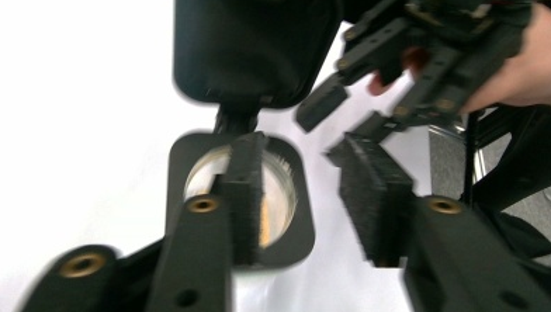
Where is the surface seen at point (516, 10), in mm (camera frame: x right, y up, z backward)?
(126, 76, -159)

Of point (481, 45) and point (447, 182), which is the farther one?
point (447, 182)

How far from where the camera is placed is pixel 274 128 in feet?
0.94

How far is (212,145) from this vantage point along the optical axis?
0.17m

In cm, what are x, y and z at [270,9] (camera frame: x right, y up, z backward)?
(-0.2, 6.1, -12.7)

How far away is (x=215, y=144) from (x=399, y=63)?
14.7 centimetres

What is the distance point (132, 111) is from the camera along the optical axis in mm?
251

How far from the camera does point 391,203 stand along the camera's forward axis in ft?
0.25

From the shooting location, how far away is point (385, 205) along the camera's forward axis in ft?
0.25

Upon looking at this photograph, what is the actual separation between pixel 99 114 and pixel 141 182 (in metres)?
0.07

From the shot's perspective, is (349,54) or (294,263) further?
(349,54)

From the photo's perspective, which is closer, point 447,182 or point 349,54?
point 349,54

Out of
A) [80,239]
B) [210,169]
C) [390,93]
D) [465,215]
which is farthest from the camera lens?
[390,93]

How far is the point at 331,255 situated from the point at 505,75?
17.0 cm

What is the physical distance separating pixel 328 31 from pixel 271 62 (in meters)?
0.03

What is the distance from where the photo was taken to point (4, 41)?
246mm

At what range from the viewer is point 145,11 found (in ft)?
1.01

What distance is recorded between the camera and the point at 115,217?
209mm

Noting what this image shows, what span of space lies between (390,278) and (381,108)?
0.18m

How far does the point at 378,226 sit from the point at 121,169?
0.20 meters

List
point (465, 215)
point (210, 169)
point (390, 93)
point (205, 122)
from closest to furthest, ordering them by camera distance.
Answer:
point (465, 215)
point (210, 169)
point (205, 122)
point (390, 93)

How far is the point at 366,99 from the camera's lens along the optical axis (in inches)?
13.45

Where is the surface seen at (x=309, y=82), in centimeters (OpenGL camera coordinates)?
(1.8, 3.9, -16.0)
